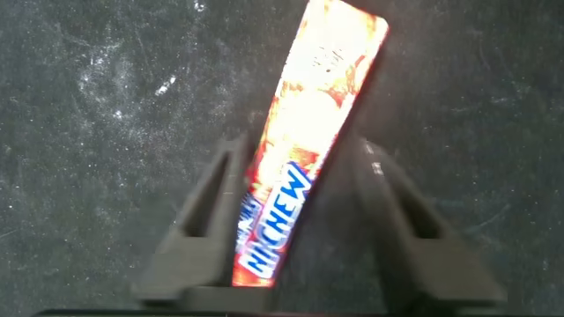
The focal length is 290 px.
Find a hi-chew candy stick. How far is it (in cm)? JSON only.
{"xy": [341, 33], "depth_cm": 9.8}
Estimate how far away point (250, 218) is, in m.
0.114
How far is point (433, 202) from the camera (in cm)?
13.0
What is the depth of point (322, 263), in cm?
13.9
